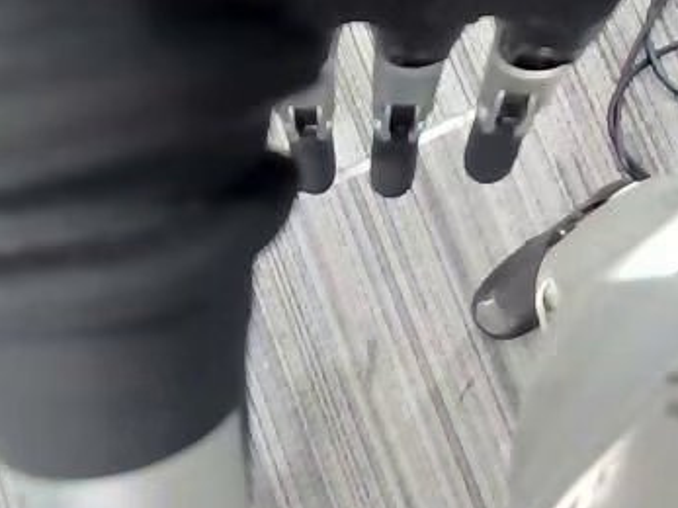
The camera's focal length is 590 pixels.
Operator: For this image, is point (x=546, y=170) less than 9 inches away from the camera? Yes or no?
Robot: no
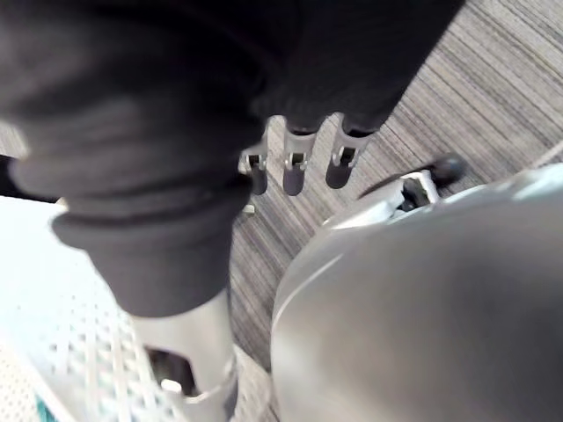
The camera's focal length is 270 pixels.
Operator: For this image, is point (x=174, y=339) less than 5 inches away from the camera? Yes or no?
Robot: yes
